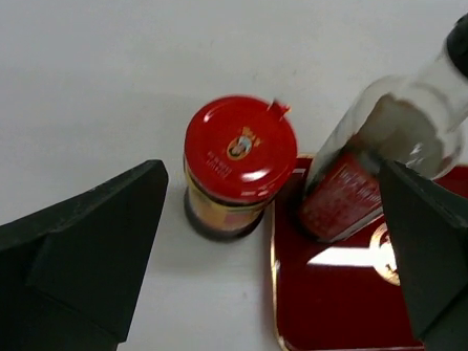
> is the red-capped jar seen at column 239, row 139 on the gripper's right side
nope
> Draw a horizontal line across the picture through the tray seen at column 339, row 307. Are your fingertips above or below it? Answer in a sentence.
In the picture, the fingertips are above the tray seen at column 339, row 307.
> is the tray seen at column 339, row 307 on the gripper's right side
yep
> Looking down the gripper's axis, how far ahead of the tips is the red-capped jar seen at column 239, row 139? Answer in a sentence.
Looking down the gripper's axis, the fingertips are behind the red-capped jar seen at column 239, row 139 by 6.0 centimetres.
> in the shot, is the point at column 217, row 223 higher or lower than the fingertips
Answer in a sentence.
In the shot, the point at column 217, row 223 appears lower than the fingertips.
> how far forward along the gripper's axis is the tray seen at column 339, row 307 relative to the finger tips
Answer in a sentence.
The forward offset of the tray seen at column 339, row 307 from the gripper's fingertips along the approach axis is 1.3 centimetres.
